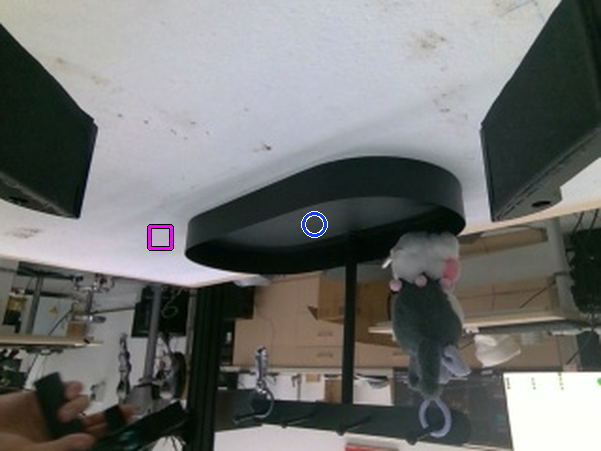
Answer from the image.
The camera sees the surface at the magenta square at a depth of 47.3cm.
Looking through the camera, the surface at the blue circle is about 41.1cm away.
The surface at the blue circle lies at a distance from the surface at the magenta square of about 18.3cm.
